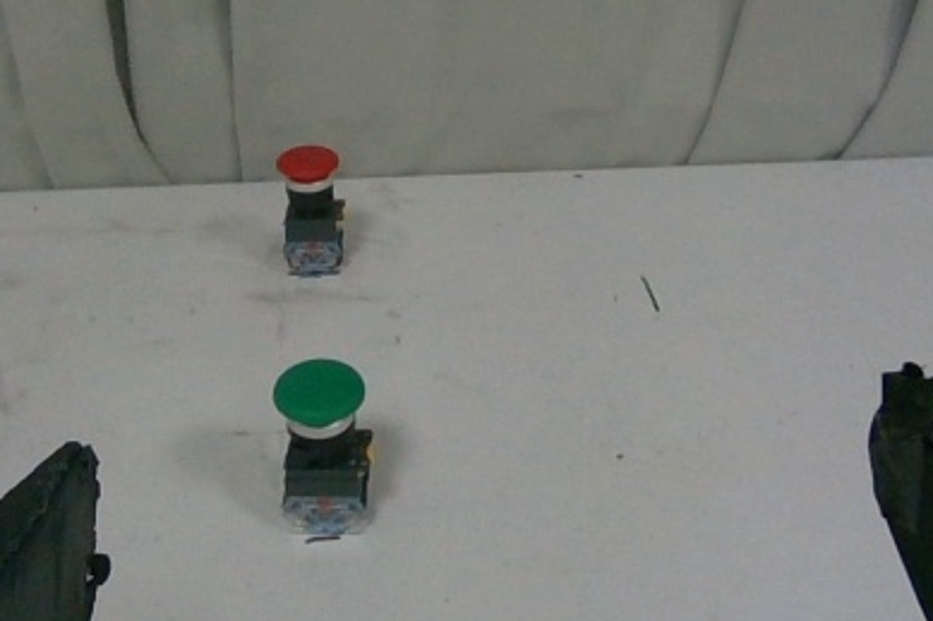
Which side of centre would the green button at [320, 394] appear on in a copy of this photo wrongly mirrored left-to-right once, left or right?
Right.
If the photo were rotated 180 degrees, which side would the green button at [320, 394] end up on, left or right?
Right.
